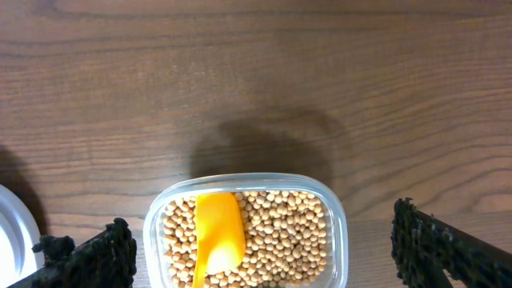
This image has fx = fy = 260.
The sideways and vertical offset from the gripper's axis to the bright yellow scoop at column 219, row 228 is 2.6 centimeters left and 6.8 centimeters down.
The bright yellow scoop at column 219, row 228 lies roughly 10.7 centimeters from the fingertips.
